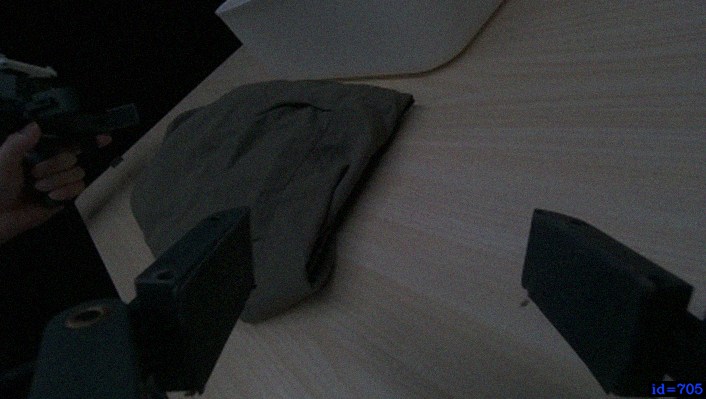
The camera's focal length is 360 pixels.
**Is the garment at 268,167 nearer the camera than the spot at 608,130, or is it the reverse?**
spot at 608,130

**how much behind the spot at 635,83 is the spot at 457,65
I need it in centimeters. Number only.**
8.9

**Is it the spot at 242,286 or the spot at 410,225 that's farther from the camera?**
spot at 410,225

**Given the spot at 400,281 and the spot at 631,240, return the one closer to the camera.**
spot at 631,240

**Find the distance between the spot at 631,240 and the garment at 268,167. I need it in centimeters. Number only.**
18.0

